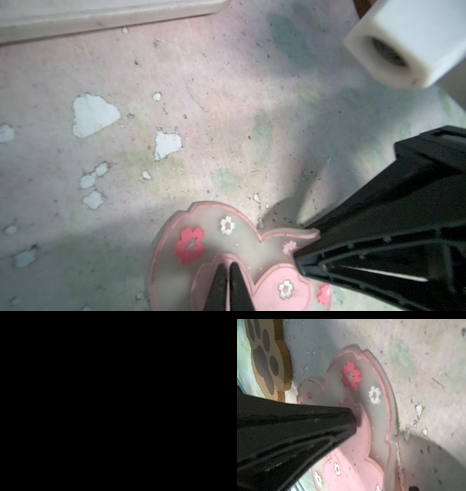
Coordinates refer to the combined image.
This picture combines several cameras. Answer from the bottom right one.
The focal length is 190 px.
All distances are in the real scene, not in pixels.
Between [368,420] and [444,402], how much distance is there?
5.3 centimetres

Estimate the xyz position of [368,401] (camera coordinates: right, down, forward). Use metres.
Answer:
(0.010, -0.002, 0.115)

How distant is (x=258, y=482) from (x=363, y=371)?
0.08 meters

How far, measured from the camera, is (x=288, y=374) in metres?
0.20

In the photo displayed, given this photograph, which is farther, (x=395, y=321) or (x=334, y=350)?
(x=334, y=350)

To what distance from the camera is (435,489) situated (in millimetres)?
90

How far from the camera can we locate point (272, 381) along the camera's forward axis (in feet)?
0.77

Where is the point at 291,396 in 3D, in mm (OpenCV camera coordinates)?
(-58, -8, 219)

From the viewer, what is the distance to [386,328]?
0.09 m

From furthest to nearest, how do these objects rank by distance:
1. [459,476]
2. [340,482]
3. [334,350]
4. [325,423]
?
[340,482] > [334,350] > [325,423] > [459,476]

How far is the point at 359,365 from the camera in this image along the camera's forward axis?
114 millimetres

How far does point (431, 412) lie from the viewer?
0.08 meters

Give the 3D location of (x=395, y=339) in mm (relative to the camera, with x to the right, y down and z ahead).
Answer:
(20, -28, 87)

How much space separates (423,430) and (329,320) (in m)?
0.09

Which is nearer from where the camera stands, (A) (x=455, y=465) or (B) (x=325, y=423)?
(A) (x=455, y=465)

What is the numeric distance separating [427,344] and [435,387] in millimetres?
17

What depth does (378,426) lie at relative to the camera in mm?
113

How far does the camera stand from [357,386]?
12.0cm

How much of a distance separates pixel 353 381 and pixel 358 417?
2.1 centimetres

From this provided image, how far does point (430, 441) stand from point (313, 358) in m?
0.11

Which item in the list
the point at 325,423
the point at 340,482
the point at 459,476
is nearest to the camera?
the point at 459,476

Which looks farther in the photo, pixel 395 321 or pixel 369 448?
pixel 369 448

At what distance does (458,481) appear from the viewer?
0.255 ft
